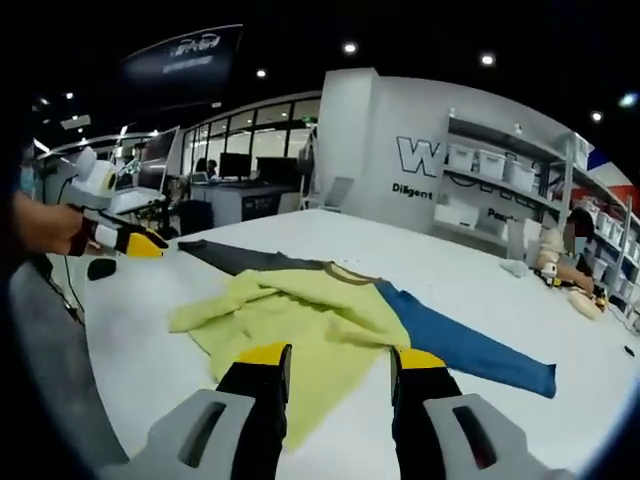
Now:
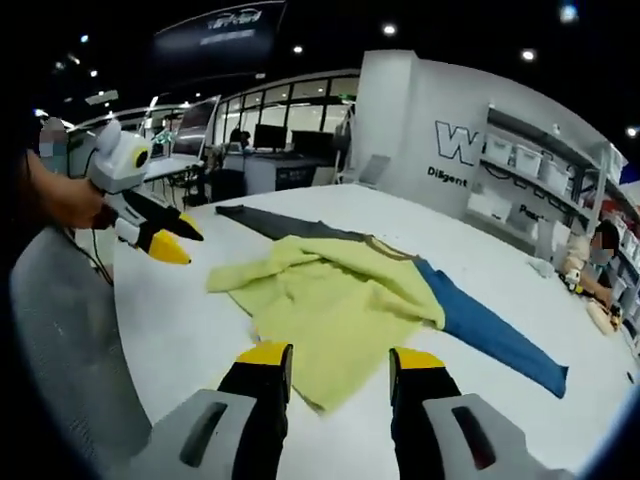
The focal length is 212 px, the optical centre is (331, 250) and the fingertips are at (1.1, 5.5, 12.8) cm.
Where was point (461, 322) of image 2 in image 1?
[429, 342]
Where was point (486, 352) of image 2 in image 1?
[458, 369]
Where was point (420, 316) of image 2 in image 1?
[382, 343]
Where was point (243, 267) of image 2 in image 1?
[202, 305]
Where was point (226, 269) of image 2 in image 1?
[186, 308]
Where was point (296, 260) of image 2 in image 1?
[253, 295]
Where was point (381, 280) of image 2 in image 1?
[339, 310]
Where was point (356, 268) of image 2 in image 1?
[313, 299]
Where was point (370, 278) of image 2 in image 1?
[328, 308]
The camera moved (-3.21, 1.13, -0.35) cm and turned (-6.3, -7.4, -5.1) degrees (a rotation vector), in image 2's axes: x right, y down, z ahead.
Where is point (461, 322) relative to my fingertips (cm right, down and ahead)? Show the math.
Match in image 1: (429, 342)
Lens distortion: too large to triangulate
Estimated depth ≈ 27.2 cm
Right of the camera ≈ 20.3 cm
Down from the camera ≈ 11.3 cm
Offset = (right, down, depth) - fingertips = (20.3, 11.3, 27.2) - (1.1, 5.5, 12.8) = (19.2, 5.8, 14.4) cm
Between the fingers? no
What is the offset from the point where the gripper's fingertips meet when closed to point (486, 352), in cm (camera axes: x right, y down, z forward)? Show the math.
Match in image 1: (458, 369)
Lens distortion: too large to triangulate
Estimated depth ≈ 22.6 cm
Right of the camera ≈ 23.2 cm
Down from the camera ≈ 15.3 cm
Offset = (right, down, depth) - fingertips = (23.2, 15.3, 22.6) - (1.1, 5.5, 12.8) = (22.1, 9.8, 9.8) cm
Between the fingers? no
